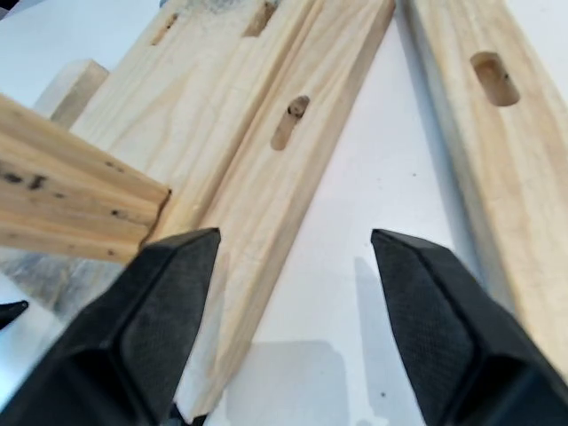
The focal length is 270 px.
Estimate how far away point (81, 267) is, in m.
0.133
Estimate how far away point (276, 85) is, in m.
0.150
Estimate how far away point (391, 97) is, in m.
0.145
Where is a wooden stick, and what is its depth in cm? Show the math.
Pixel: (72, 200)
Opposite edges: (27, 249), (86, 144)
Apparent size = sqrt((86 - 27)**2 + (249 - 144)**2) = 120 px
Real size ~ 4.2 cm
Depth = focal length * real size / apparent size = 270 * 4.2 / 120 = 9.4 cm
